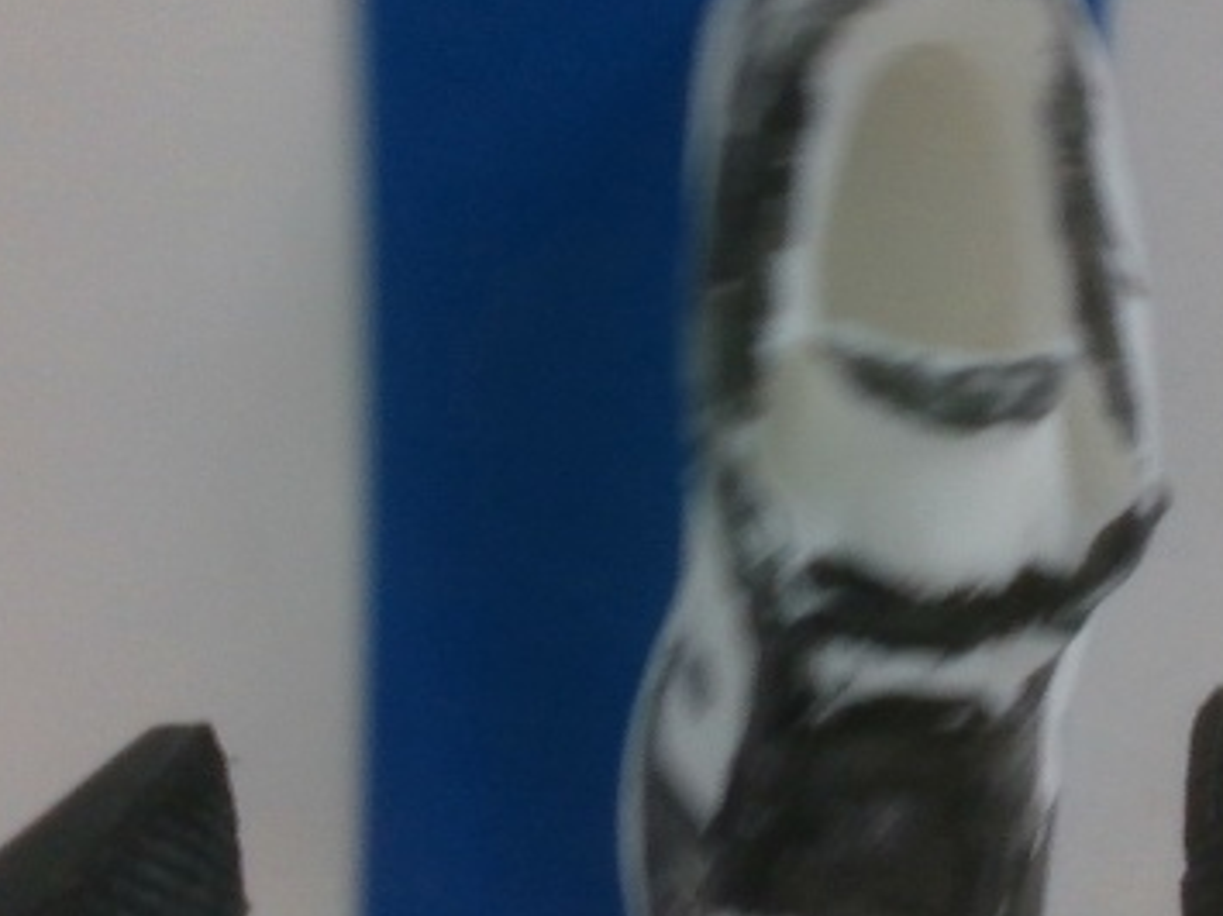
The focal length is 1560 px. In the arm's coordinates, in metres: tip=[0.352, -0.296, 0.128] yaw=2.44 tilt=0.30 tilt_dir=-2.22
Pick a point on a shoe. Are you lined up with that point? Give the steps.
Shoe: pixel (907, 535)
Where the gripper would land: (715, 715)
Gap right in the picture ≈ 0.019 m
Gap up in the picture ≈ 0.018 m
Picture right, in the arm's axes = (cos(yaw), sin(yaw)) = (cos(2.44), sin(2.44)) = (-0.764, 0.645)
Picture up, in the arm's axes = (-sin(yaw), cos(yaw)) = (-0.645, -0.764)
Move = gap right · picture right + gap up · picture up = 0.019 · (-0.764, 0.645) + 0.018 · (-0.645, -0.764) = (-0.026, -0.001) m
Target = tip + move = (0.352, -0.296) + (-0.026, -0.001) = (0.326, -0.297) m
Length of the move = √((-0.026)² + (-0.001)²) = 0.026 m
Lined up (within 0.02 m)? 0.026 ≥ 0.02, so no
